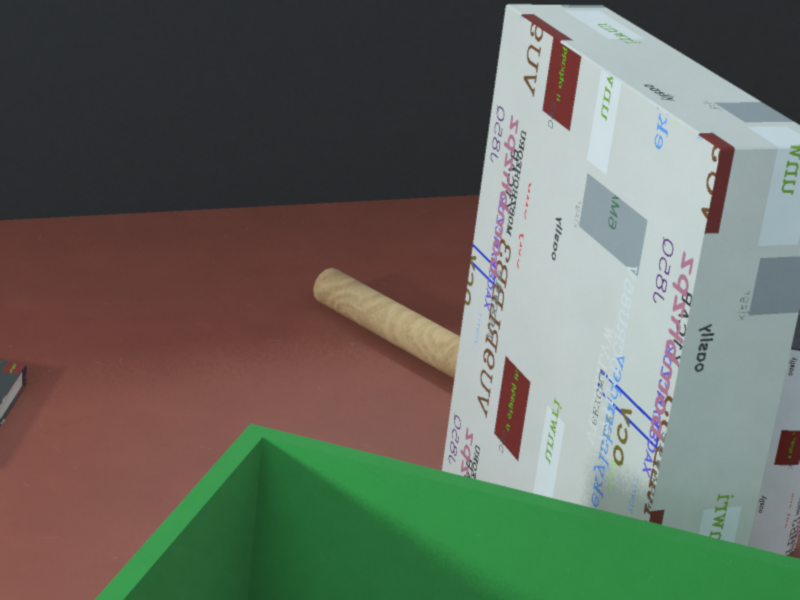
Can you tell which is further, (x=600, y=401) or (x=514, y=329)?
(x=514, y=329)

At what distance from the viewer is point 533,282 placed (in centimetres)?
86.3

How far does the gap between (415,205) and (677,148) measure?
27.98 inches

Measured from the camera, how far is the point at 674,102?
75.5cm

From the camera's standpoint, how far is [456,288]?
1295 mm

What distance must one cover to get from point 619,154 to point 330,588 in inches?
8.72

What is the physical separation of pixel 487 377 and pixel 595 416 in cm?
11.4

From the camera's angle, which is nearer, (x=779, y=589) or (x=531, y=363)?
(x=779, y=589)

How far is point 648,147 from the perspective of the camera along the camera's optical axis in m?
0.757

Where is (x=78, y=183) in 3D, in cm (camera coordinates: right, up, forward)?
(-23.3, 8.4, 132.9)

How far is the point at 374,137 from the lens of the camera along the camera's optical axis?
4.643 feet

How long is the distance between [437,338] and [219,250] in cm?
22.4

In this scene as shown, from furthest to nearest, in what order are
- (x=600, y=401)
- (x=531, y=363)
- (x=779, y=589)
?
1. (x=531, y=363)
2. (x=600, y=401)
3. (x=779, y=589)

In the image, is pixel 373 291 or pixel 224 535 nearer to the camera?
pixel 224 535

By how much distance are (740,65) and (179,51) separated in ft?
1.615

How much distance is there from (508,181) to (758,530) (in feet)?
0.809

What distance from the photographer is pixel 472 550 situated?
690mm

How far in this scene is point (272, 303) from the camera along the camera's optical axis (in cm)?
123.5

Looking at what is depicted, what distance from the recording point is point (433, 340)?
45.57 inches

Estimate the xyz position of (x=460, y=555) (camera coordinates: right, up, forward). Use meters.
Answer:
(0.023, -0.097, 0.693)

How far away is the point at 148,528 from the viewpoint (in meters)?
0.954

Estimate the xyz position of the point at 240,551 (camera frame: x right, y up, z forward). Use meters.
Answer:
(-0.061, -0.097, 0.705)

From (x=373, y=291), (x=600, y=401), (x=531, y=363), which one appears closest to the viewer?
(x=600, y=401)
